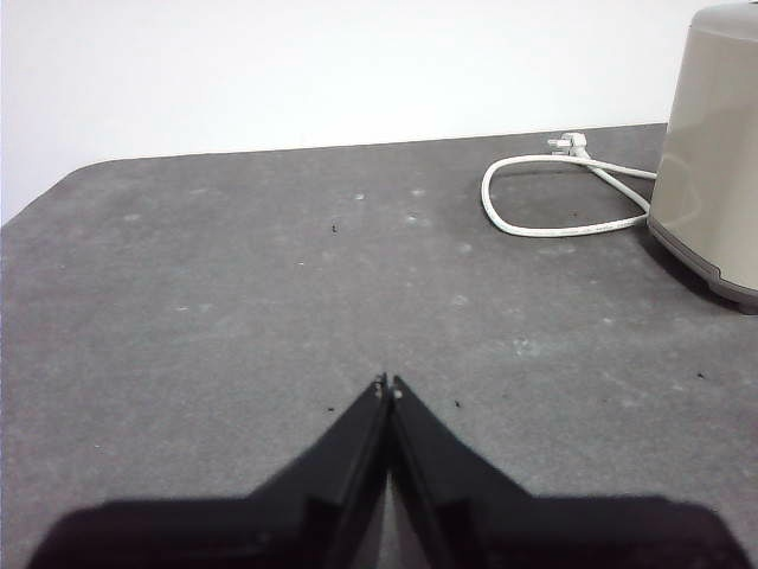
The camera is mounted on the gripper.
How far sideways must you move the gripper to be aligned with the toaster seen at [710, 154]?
Right: 21.5 cm
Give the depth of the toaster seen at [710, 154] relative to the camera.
About 36.0 cm
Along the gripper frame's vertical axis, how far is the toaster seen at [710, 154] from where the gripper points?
Up: 2.7 cm
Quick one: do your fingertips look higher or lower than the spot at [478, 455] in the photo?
Higher
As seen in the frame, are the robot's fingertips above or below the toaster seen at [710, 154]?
Below
